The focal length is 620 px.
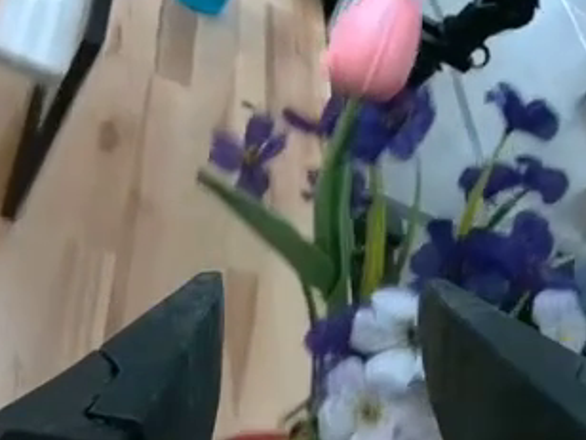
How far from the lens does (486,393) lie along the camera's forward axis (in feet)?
0.267

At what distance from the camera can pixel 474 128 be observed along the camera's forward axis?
2.834 m

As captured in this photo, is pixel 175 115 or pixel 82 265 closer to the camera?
pixel 82 265

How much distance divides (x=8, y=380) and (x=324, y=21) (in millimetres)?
623

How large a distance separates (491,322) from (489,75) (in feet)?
11.162

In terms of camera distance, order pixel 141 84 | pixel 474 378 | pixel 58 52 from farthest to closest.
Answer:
1. pixel 141 84
2. pixel 58 52
3. pixel 474 378

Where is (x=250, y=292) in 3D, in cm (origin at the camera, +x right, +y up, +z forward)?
(-3.6, -6.0, 51.3)

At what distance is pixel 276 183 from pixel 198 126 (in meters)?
0.093

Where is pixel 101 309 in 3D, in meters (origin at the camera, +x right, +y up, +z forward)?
(-0.134, -0.063, 0.430)

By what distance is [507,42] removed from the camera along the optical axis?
3.607 m

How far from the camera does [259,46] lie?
27.94 inches

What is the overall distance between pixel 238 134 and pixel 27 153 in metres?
0.264

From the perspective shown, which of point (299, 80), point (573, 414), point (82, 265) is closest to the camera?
point (573, 414)

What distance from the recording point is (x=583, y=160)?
3327 millimetres

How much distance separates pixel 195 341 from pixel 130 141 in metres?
0.469

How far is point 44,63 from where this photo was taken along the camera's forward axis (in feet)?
1.035

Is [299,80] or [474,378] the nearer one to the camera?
[474,378]

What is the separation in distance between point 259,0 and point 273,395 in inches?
19.73

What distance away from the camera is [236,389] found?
0.458 metres

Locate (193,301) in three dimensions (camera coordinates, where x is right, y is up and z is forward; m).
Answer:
(-0.015, -0.012, 0.092)

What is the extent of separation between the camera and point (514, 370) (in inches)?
2.91

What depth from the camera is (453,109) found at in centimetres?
283.9
